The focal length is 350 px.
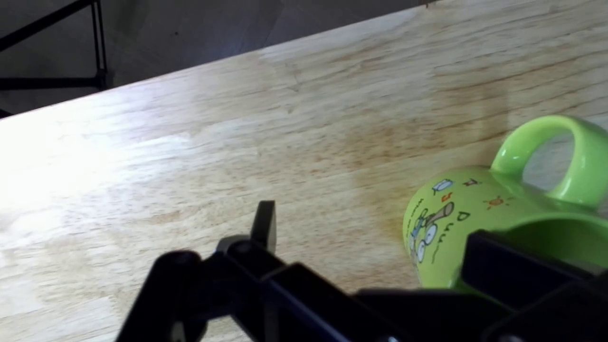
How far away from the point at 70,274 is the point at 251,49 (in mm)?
726

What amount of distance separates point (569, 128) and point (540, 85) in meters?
0.07

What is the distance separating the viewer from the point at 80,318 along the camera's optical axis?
0.27m

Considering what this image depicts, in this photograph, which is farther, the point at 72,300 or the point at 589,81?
the point at 72,300

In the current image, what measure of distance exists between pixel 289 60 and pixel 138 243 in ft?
0.54

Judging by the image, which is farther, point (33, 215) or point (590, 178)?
point (33, 215)

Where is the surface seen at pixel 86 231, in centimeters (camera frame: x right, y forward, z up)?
(-15.5, 24.6, -4.1)

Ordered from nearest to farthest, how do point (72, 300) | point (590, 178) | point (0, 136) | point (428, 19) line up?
1. point (590, 178)
2. point (428, 19)
3. point (0, 136)
4. point (72, 300)

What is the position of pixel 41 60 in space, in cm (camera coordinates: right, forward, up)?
(-67.0, 88.5, 28.7)

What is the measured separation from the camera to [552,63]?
207mm

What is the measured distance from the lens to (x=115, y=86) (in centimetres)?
90.4

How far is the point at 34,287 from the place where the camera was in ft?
0.85

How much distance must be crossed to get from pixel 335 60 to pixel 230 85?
0.07 metres

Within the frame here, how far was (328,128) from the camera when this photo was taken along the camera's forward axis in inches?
8.72

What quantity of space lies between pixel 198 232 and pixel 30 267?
0.13 metres

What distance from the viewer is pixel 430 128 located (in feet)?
0.72

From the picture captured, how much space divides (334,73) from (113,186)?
0.543 feet

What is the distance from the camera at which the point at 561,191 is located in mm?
150

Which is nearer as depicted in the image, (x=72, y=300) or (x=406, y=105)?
(x=406, y=105)

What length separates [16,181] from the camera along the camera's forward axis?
0.783 ft

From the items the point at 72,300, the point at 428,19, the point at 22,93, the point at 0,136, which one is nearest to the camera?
the point at 428,19

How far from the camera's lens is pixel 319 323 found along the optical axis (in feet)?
0.26

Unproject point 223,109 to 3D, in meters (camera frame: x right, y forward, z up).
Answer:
(-0.052, 0.221, 0.040)
